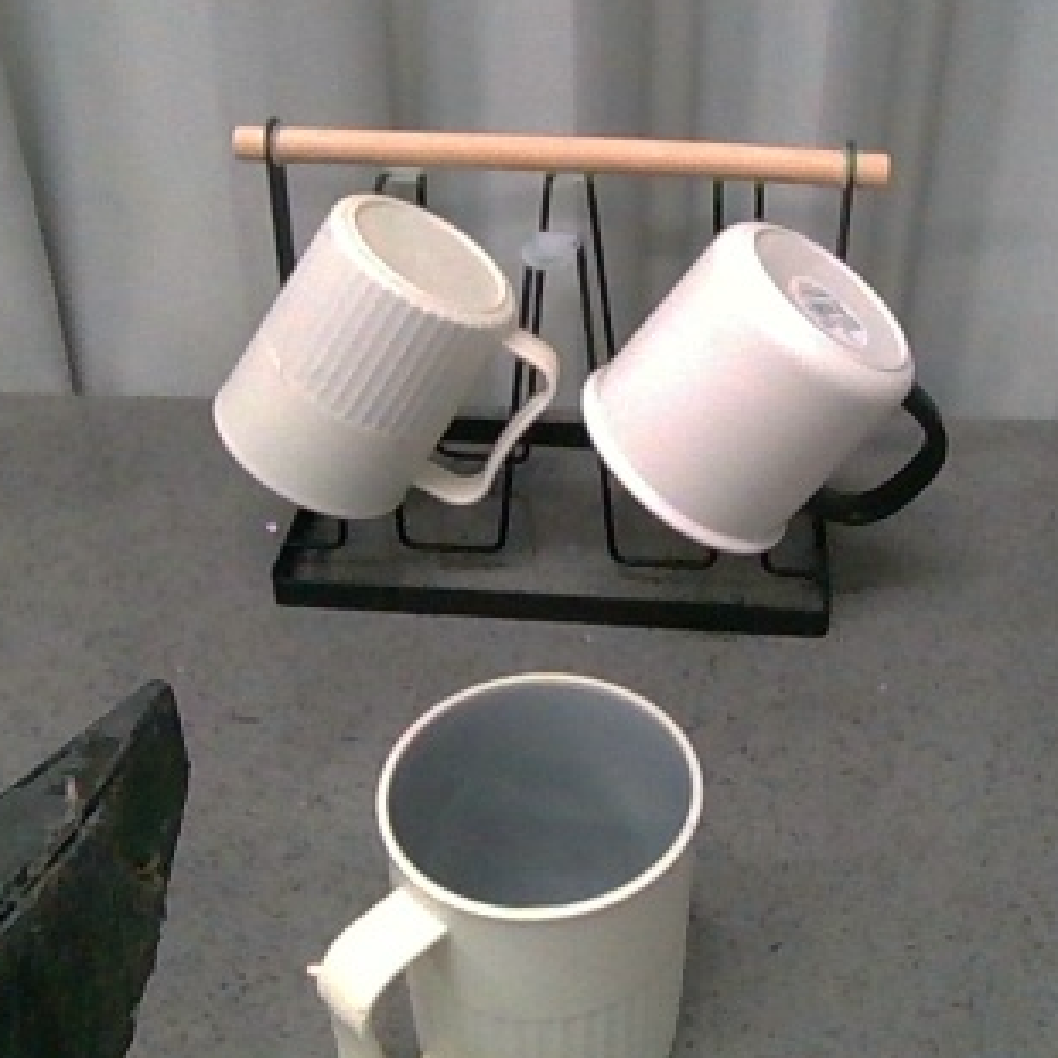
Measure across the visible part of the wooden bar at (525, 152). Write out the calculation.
Actual size ≈ 24.6 cm
Edges: (233, 140), (888, 168)
Size in the image = √((888 - 233)² + (168 - 140)²) = 656 px
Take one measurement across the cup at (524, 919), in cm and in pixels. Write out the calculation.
Actual size ≈ 7.6 cm
Edges: (380, 904), (682, 937)
Size in the image = √((682 - 380)² + (937 - 904)²) = 304 px
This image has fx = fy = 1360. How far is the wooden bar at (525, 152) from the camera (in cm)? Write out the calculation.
Distance from the camera = focal length · actual size / size in the image = 1360 · 24.6 / 656 = 51.0 cm
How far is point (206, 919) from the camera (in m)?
0.421
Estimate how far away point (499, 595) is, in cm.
54.4
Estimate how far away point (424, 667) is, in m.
0.523
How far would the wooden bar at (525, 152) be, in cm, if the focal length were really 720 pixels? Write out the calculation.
Distance from the camera = focal length · actual size / size in the image = 720 · 24.6 / 656 = 27.0 cm
